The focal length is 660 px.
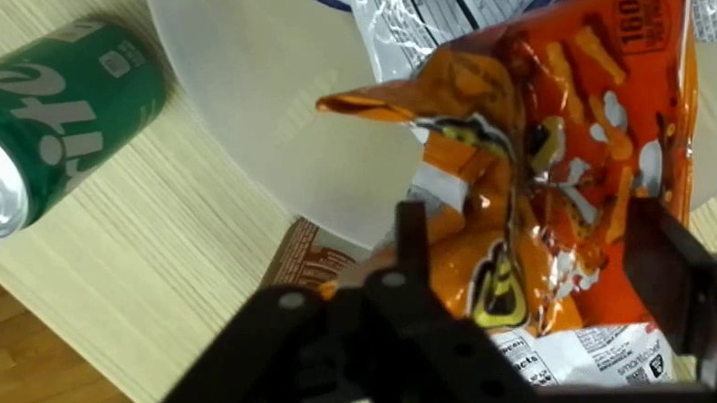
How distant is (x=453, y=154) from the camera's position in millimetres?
166

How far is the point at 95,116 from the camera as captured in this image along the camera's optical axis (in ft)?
0.869

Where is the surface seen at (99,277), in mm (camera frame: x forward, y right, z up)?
(404, -151, -44)

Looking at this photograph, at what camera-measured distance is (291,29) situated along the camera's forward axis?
10.88 inches

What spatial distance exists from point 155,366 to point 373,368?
13.94 inches

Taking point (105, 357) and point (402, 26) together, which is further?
point (105, 357)

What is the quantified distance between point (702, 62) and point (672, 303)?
0.345 feet

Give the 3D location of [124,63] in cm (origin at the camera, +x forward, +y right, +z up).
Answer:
(28.7, -9.9, 5.9)

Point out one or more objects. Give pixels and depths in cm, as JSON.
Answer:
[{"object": "unpinched orange bag", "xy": [593, 139], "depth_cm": 17.1}, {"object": "bowl", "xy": [235, 53], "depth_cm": 24.3}]

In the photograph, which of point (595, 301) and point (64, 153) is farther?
point (64, 153)

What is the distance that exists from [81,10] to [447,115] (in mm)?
222

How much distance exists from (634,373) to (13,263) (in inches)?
13.98

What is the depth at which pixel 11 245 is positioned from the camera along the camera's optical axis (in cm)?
40.4

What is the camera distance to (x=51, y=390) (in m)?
1.706

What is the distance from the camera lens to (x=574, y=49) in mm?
168

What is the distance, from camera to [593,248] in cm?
17.7

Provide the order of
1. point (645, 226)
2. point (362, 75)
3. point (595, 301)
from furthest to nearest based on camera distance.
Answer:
point (362, 75) → point (595, 301) → point (645, 226)

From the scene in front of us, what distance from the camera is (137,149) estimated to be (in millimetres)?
348
